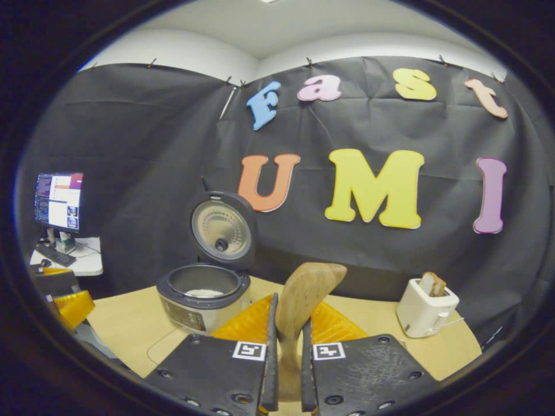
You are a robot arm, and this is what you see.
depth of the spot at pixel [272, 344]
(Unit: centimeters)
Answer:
6.7 cm.
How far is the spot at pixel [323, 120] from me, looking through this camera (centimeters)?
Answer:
75.0 cm.
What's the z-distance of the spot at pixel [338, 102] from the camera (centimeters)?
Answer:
71.4 cm.
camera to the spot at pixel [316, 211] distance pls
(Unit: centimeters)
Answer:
72.8 cm.
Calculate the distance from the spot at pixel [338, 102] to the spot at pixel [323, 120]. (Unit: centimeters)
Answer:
13.2 cm.
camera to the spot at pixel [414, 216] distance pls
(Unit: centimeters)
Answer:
52.1 cm.
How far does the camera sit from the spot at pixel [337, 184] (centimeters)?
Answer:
68.9 cm.
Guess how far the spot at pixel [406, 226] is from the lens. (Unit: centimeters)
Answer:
53.3 cm.
